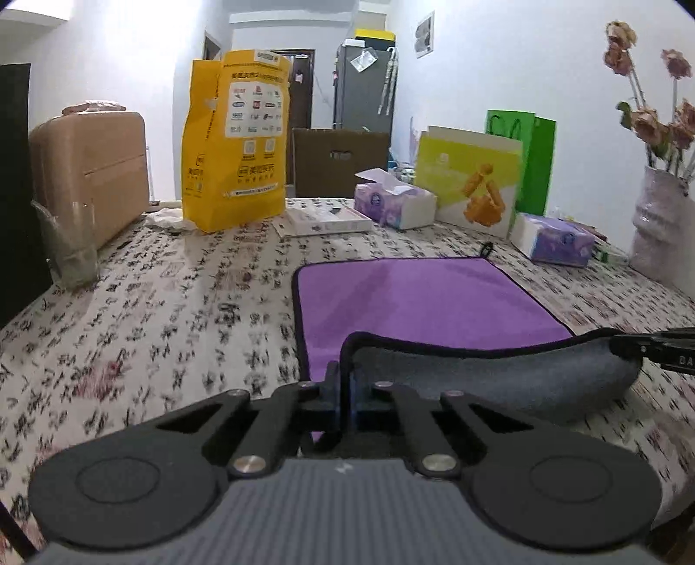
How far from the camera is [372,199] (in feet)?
1.96

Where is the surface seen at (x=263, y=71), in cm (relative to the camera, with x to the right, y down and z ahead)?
(-13.2, -35.0, 42.1)

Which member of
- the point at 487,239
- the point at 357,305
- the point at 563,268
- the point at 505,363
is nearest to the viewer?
the point at 505,363

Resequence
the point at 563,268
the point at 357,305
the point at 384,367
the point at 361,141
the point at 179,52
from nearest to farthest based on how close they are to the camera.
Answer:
the point at 384,367, the point at 357,305, the point at 563,268, the point at 361,141, the point at 179,52

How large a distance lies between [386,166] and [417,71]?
5.156 feet

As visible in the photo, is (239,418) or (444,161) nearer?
(239,418)

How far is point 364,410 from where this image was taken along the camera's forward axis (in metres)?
0.09

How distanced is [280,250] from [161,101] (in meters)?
2.68

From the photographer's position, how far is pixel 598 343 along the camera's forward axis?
0.761ft

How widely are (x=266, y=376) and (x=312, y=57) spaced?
16.457 ft

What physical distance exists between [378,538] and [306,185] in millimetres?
1349

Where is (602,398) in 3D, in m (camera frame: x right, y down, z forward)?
(0.209, 0.089, 0.192)

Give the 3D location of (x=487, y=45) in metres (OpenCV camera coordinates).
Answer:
(0.706, -1.220, 1.164)

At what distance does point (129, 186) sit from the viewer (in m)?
0.50

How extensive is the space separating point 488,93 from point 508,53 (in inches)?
10.34

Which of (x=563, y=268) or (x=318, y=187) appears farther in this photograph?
(x=318, y=187)

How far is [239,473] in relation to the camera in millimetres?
54

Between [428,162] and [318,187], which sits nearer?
[428,162]

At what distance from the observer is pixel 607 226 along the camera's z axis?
715mm

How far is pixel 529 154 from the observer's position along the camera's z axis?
0.56 meters

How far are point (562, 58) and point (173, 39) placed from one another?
2789mm

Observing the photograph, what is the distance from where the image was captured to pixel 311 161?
4.093 feet

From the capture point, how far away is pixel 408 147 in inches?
99.15
